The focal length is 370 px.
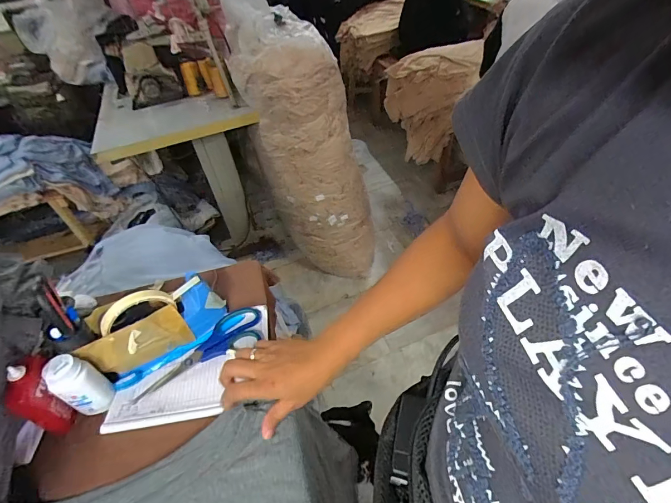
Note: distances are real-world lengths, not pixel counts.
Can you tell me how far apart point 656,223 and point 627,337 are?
0.152ft

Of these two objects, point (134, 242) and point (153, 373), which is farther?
point (134, 242)

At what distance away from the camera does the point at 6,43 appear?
1531mm

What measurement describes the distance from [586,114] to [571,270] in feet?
0.242

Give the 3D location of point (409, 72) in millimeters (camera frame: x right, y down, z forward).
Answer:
(321, -781, 1575)

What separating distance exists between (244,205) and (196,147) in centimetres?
39.7

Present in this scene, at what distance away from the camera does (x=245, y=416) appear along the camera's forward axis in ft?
1.464

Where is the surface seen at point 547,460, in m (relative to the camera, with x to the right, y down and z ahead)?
(0.099, 0.097, 0.170)

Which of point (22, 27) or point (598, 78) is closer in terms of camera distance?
point (598, 78)

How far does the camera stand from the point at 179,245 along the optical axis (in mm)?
874

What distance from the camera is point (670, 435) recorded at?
0.129 metres

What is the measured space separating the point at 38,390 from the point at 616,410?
0.543 meters

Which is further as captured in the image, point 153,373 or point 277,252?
point 277,252

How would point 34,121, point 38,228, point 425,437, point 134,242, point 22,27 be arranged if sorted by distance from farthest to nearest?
1. point 38,228
2. point 34,121
3. point 22,27
4. point 134,242
5. point 425,437

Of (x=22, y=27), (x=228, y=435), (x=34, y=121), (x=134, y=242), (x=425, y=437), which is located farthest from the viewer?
(x=34, y=121)

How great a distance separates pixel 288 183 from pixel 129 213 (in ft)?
2.699

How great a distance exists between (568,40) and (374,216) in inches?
68.77

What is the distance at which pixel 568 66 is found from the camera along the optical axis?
178mm

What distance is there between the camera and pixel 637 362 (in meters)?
0.142

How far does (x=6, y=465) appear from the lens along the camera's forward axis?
0.417m

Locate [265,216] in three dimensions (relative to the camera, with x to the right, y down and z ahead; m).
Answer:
(-0.380, -0.191, 1.991)

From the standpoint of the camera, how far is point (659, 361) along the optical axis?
13.5cm

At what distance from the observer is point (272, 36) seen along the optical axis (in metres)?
1.126
